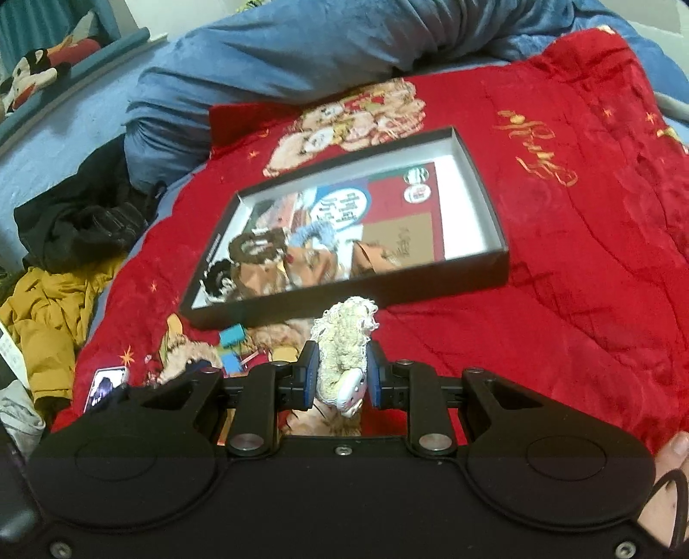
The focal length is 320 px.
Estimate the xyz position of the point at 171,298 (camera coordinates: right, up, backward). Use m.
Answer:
(-0.237, -0.039, -0.399)

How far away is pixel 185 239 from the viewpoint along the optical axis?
1.566 ft

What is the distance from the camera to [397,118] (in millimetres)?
495

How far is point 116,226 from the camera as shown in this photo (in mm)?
608

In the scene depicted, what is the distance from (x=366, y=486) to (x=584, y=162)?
39.5cm

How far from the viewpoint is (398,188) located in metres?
0.36

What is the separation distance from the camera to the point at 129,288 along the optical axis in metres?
0.44

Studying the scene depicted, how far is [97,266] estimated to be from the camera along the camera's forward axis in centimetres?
54.2

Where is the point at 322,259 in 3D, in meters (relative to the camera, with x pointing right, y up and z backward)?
(-0.018, 0.011, -0.296)

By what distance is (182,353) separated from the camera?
0.33m

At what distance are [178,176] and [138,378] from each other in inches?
23.90

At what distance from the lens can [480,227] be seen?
0.921 feet

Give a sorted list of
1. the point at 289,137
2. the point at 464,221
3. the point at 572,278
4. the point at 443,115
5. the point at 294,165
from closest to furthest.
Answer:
the point at 572,278
the point at 464,221
the point at 443,115
the point at 294,165
the point at 289,137

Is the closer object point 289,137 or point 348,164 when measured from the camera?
point 348,164

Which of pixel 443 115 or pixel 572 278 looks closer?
pixel 572 278

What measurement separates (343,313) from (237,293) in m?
0.20

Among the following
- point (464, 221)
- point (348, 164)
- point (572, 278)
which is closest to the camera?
point (572, 278)

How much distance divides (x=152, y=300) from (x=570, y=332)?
49.6 cm

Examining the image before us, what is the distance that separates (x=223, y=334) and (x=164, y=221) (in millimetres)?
368

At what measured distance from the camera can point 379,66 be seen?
58.7cm

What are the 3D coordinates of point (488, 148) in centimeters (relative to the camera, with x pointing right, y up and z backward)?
(18.4, 15.5, -35.4)

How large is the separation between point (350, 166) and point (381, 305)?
219mm

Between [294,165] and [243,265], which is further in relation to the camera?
[294,165]
